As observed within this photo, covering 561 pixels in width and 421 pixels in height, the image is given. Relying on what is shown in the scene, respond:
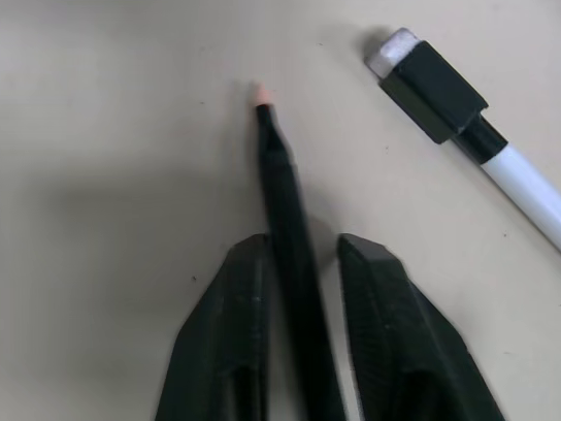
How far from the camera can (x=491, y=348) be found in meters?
0.11

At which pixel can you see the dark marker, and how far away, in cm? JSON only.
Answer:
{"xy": [288, 236], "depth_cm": 9.5}

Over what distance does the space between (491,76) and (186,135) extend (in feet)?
0.29

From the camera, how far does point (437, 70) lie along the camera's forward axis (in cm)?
10.2

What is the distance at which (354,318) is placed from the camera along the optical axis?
0.271ft

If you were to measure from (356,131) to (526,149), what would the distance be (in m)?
0.05

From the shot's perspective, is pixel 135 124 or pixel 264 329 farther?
pixel 135 124

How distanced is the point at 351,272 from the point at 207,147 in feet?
0.16

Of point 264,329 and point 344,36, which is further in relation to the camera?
point 344,36

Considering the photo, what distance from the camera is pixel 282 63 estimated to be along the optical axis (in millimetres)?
109

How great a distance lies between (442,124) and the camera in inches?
4.05

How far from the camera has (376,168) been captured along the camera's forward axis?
0.11 metres

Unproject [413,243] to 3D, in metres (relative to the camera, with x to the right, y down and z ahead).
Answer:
(0.035, 0.009, 0.108)

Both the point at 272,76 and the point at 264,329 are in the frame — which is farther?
the point at 272,76

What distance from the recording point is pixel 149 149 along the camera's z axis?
10.2cm

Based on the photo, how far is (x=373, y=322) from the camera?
71mm

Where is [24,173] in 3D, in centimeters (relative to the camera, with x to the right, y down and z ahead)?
(-6.5, -0.9, 9.9)

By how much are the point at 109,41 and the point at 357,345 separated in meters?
0.10
